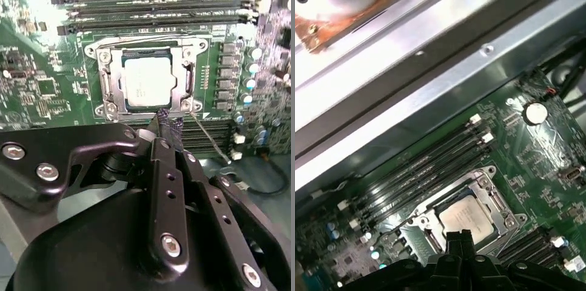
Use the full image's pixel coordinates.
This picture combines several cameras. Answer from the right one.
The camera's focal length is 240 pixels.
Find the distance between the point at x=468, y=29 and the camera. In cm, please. 8.8
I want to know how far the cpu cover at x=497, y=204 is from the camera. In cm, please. 22.7
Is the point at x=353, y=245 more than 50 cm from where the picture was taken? nope
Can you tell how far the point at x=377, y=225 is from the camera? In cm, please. 23.8
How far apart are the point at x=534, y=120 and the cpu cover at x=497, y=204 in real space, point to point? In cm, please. 8.8
